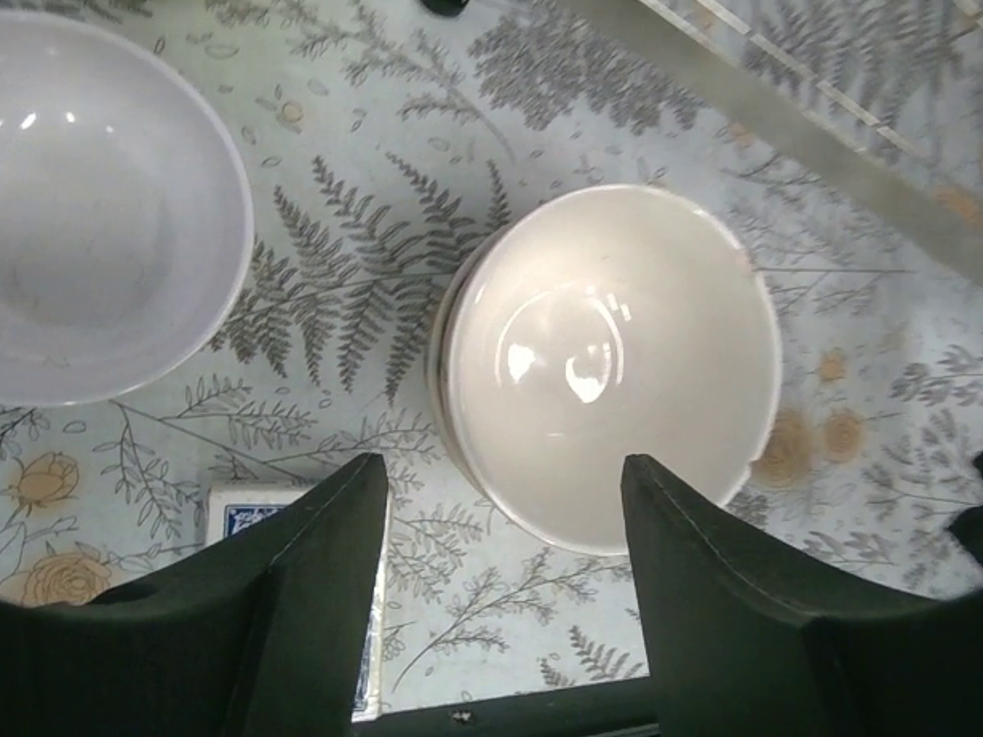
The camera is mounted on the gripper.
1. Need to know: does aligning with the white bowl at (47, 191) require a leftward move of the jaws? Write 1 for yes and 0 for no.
1
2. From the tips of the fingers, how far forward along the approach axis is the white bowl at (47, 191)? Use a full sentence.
The forward offset of the white bowl at (47, 191) from the gripper's fingertips along the approach axis is 11.1 cm.
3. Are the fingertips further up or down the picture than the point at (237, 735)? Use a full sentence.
The fingertips are further up in the picture.
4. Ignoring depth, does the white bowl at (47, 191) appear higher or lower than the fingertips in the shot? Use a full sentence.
The white bowl at (47, 191) is higher in the shot.
